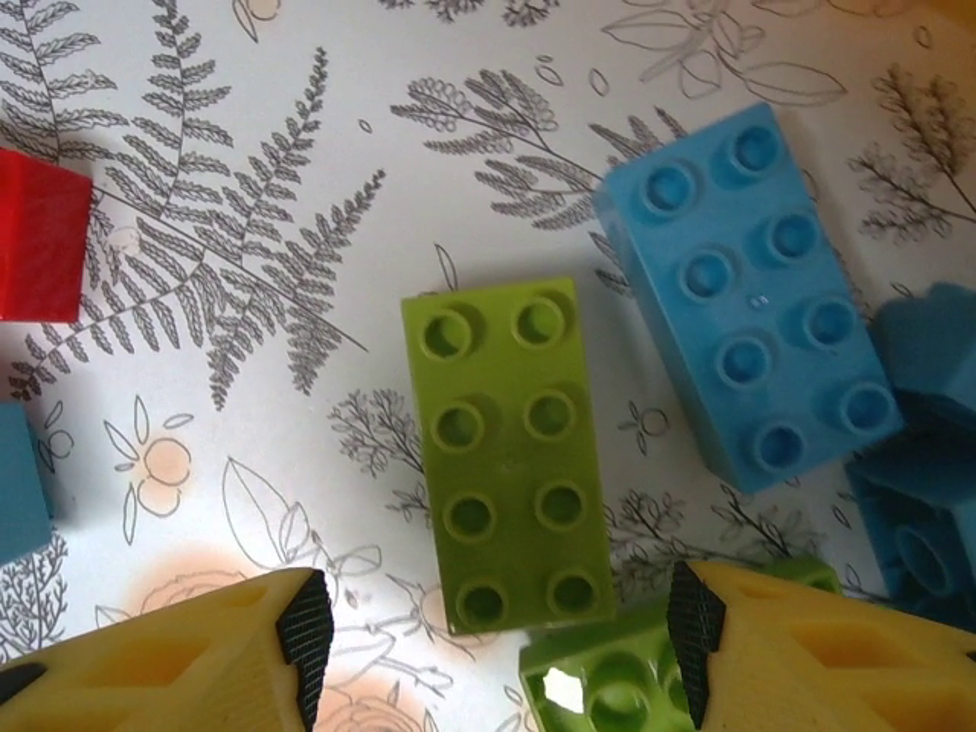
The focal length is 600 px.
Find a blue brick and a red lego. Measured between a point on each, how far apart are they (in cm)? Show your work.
Blue brick: pixel (709, 220), depth ≈ 10.3 cm
Red lego: pixel (46, 199), depth ≈ 11.5 cm
Gap across the image ≈ 12.5 cm
Depth gap = 11.5 - 10.3 = 1.2 cm
Distance = √(gap across the image² + depth gap²) = √(12.5² + 1.2²) = 12.6 cm
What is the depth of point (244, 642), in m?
0.066
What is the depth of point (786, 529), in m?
0.125
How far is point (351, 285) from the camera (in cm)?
12.6
